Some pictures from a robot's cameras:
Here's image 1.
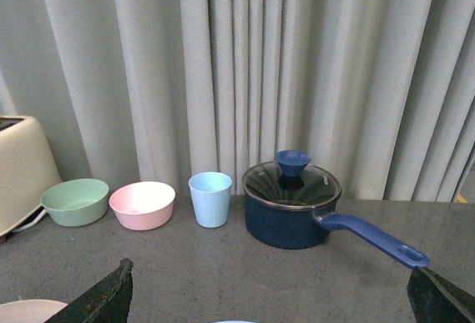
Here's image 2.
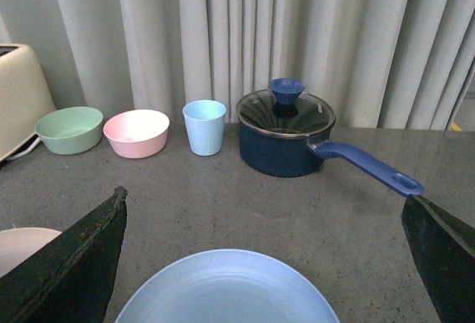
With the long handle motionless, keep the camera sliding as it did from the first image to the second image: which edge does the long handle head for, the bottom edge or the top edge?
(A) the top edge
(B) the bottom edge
(A)
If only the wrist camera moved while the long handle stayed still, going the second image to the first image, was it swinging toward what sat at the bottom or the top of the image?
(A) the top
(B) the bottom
(A)
